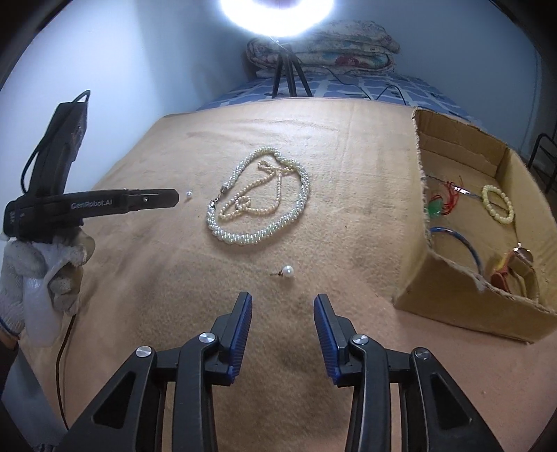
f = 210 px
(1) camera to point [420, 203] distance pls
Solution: 104 millimeters.
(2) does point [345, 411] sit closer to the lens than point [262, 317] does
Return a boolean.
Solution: True
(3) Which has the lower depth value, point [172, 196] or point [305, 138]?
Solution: Point [172, 196].
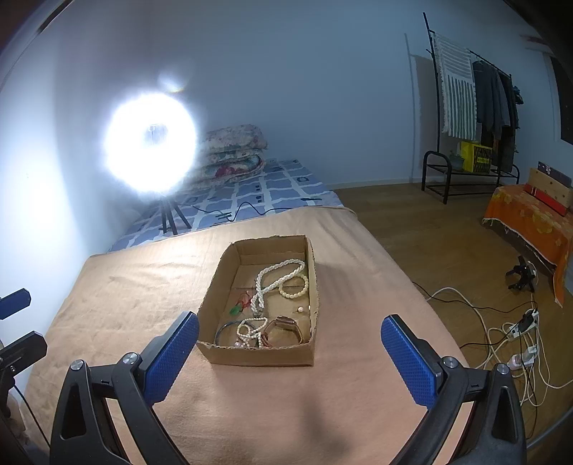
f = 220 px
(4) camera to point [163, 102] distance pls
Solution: 508 millimeters.
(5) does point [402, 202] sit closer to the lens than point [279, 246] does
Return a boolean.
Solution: False
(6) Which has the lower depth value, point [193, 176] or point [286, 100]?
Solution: Point [193, 176].
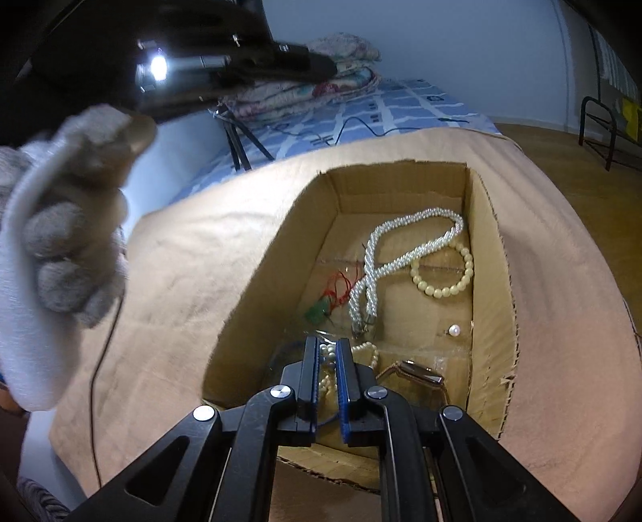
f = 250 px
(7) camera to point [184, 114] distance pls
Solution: 103 millimeters.
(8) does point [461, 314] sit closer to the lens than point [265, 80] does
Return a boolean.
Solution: False
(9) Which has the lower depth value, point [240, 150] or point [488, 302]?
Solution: Point [488, 302].
